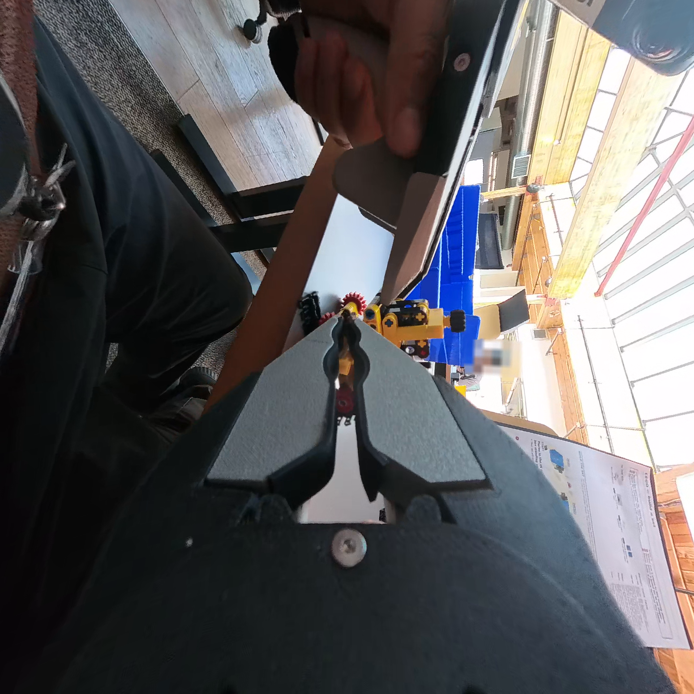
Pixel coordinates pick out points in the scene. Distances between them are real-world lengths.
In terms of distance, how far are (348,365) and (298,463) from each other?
0.281 ft

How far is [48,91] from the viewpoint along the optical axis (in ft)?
0.527

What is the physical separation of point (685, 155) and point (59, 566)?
7.993 metres

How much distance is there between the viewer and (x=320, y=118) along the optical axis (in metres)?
0.169

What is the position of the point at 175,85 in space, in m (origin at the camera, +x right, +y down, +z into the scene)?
(-0.518, -0.790, 0.881)

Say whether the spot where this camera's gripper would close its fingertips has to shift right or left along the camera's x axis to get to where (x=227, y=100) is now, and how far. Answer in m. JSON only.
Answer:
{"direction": "left", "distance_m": 0.444}

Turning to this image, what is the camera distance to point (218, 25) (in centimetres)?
103.2

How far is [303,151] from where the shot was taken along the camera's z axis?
159.9cm

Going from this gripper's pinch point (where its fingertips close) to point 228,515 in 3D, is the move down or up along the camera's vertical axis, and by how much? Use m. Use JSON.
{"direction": "down", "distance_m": 0.048}

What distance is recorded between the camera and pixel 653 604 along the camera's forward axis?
48.4 centimetres

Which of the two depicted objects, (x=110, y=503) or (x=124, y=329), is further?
(x=124, y=329)

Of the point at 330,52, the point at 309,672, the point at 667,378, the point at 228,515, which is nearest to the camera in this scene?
the point at 309,672

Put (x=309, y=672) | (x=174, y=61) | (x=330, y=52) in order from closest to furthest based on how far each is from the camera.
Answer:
(x=309, y=672)
(x=330, y=52)
(x=174, y=61)

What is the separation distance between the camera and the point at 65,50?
2.072 feet

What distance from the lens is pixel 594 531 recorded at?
489 millimetres

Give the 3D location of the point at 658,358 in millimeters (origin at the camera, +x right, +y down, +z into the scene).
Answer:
(5109, 181, 4782)

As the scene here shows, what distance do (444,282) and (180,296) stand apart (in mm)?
555

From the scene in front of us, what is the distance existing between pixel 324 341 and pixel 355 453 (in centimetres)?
15.7

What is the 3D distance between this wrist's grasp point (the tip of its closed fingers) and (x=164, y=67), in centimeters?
118.3

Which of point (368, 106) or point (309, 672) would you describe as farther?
point (368, 106)

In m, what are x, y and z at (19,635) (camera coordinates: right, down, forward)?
(-0.162, 0.143, 0.144)

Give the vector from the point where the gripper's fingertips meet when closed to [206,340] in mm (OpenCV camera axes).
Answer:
(-212, 4, 286)

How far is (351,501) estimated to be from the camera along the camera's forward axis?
0.768 feet

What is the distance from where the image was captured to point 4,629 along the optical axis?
139mm

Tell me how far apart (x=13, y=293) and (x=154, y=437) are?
0.663 ft

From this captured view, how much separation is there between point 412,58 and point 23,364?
0.743 feet
